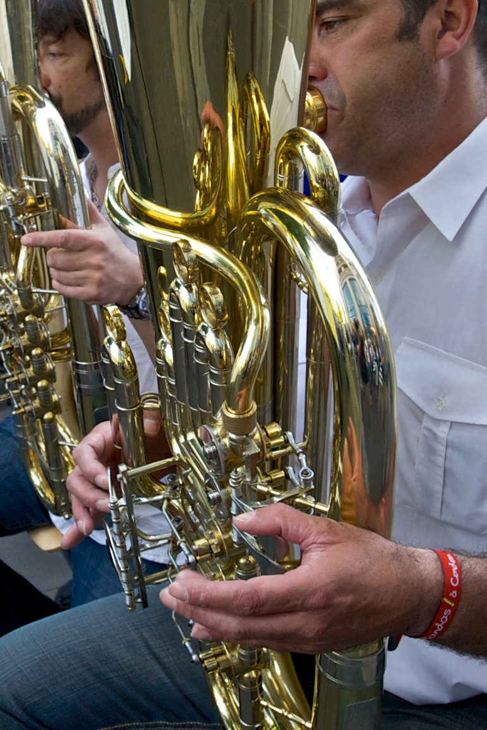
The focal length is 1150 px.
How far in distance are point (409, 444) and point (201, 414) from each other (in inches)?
12.5

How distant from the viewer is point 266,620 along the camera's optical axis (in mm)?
1223

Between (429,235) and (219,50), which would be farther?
(429,235)

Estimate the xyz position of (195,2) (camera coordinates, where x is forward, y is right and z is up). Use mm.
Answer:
(1330, -56, 415)

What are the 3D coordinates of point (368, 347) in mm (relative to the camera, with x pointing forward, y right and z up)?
(1177, 125, 17)

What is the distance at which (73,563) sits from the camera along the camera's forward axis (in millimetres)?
2289

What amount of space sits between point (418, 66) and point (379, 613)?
78 cm

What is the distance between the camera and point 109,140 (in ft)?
8.35

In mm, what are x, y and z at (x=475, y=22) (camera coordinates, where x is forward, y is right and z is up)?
(1651, 323, 479)

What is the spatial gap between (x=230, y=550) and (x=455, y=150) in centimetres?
64

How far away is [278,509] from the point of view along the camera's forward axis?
4.00 ft

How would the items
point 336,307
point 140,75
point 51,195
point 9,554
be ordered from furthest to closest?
point 9,554, point 51,195, point 140,75, point 336,307

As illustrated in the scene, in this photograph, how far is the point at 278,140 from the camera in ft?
4.47

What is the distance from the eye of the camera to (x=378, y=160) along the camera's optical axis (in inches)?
65.1

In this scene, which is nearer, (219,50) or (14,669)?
(219,50)

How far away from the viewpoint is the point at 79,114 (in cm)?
253

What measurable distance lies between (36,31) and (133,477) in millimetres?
1083

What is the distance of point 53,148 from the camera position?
2.09 metres

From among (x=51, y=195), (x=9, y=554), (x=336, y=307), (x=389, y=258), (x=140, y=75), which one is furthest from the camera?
(x=9, y=554)

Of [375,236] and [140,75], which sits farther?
[375,236]

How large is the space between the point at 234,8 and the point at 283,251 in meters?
0.28

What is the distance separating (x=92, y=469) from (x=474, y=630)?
66 centimetres

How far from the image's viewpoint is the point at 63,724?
1.73 meters
